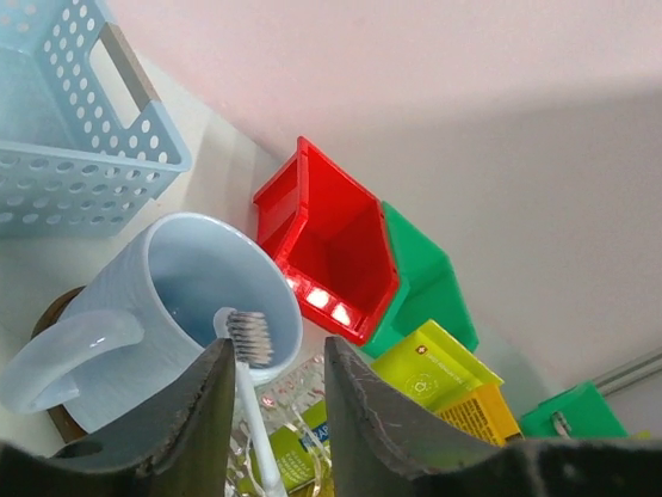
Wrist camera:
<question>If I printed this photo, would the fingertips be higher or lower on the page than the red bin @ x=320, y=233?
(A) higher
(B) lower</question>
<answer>(B) lower</answer>
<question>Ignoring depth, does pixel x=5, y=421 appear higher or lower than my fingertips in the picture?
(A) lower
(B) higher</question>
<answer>(A) lower</answer>
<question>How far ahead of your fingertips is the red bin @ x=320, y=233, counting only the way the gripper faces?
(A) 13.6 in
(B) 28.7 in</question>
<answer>(A) 13.6 in</answer>
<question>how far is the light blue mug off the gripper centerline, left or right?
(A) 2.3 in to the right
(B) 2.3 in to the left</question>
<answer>(B) 2.3 in to the left</answer>
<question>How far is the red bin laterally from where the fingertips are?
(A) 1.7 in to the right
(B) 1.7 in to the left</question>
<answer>(A) 1.7 in to the right</answer>
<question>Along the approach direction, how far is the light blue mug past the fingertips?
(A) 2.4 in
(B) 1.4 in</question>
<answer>(B) 1.4 in</answer>
